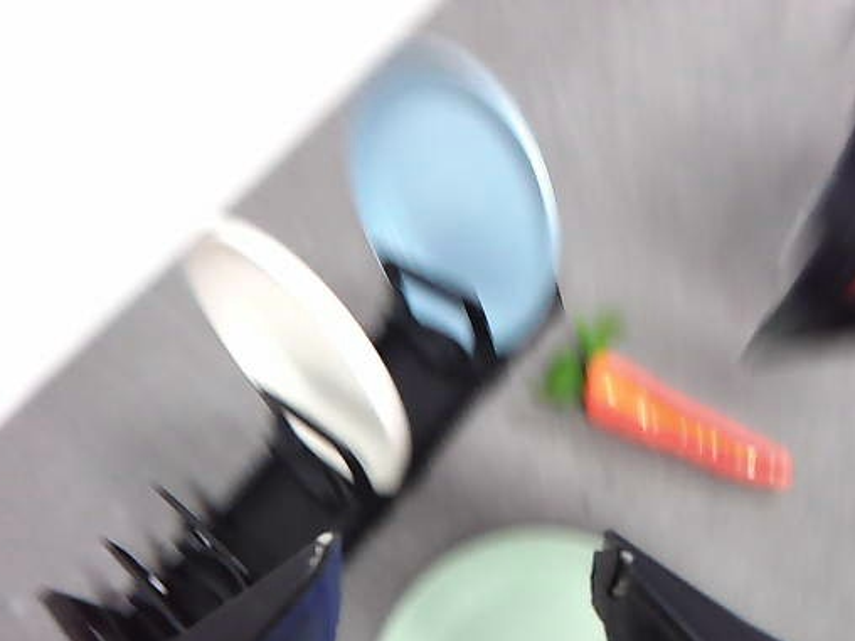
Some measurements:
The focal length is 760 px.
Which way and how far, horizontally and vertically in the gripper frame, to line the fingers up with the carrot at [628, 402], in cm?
10.7cm to the right / 10.7cm down
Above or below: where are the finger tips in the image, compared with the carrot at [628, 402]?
below
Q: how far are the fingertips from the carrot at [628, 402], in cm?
approx 39.9cm
